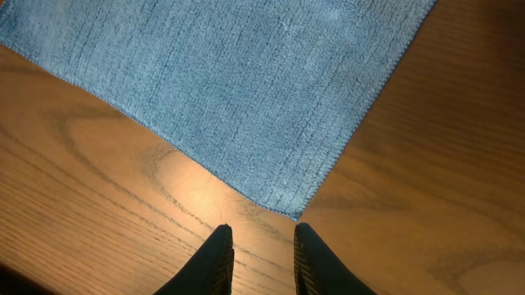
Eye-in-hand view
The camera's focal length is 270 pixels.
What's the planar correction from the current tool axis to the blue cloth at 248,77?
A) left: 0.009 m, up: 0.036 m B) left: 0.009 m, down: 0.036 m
A
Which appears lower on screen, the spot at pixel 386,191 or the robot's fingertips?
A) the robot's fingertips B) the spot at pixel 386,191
A
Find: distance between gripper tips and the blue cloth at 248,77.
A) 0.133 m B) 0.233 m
A
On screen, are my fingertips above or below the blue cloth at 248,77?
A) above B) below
B
